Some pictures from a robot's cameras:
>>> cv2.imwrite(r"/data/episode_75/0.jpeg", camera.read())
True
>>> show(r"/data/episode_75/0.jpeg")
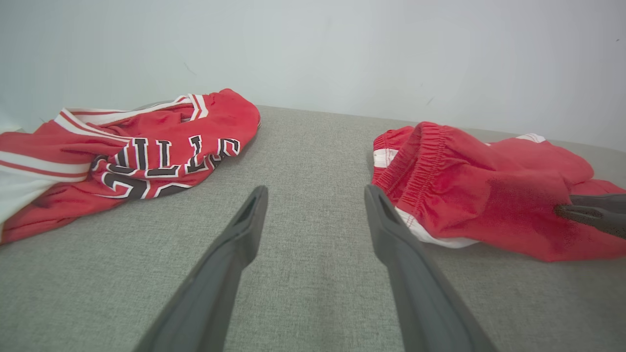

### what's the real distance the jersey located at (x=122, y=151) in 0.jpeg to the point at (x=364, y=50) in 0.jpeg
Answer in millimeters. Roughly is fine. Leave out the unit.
505

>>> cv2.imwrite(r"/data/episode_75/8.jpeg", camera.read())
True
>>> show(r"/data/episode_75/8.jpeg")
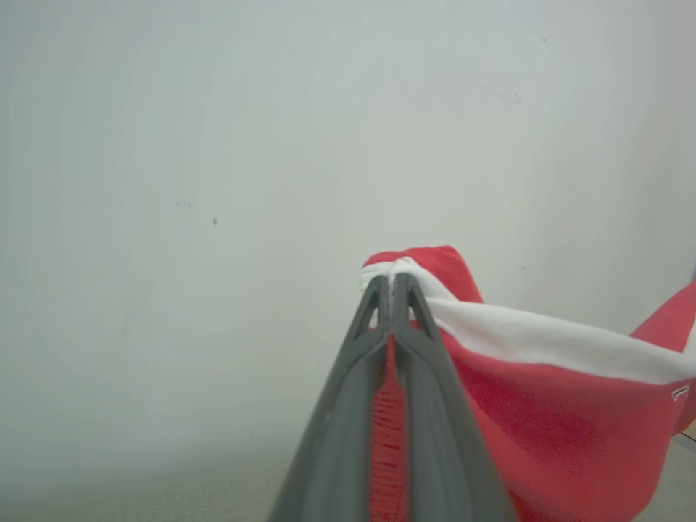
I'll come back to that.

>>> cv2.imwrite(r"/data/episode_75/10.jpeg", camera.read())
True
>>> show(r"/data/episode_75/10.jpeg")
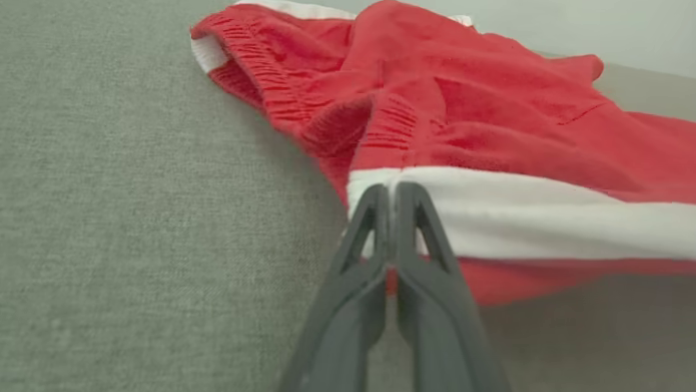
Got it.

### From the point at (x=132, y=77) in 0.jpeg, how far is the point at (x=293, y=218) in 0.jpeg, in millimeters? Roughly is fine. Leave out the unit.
639

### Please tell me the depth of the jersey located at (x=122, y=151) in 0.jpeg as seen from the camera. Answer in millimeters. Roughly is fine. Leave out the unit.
215

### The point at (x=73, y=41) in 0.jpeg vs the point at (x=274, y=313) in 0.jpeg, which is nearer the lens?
point at (x=274, y=313) in 0.jpeg

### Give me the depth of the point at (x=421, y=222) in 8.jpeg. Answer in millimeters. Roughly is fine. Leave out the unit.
526

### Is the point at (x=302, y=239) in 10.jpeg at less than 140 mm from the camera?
nope

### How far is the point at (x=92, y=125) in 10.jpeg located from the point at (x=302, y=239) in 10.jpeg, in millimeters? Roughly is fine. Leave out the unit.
99

